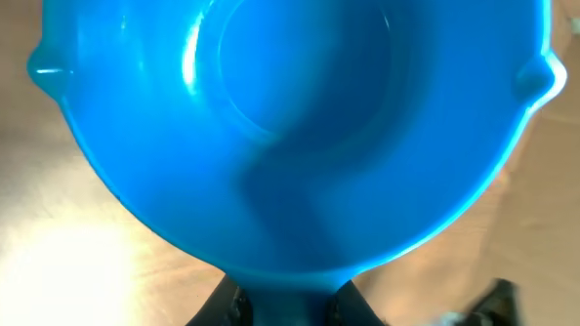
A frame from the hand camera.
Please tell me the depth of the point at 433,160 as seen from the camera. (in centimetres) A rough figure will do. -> Roughly 7 cm
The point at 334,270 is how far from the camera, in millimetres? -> Roughly 66 mm
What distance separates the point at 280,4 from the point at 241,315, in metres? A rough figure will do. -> Roughly 0.08 m
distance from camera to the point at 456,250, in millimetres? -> Roughly 779 mm
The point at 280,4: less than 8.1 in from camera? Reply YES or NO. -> YES
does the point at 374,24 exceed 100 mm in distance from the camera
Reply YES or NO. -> NO
